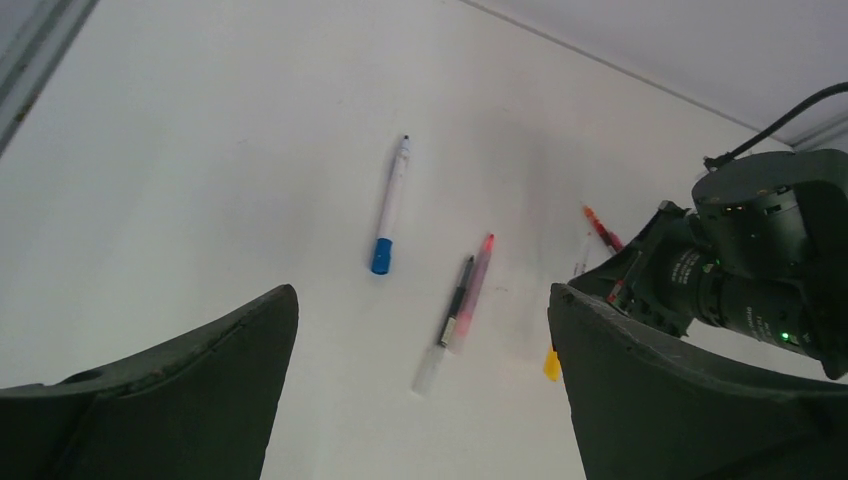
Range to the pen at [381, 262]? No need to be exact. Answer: 0.40 m
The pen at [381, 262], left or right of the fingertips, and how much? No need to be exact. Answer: 0.04 m left
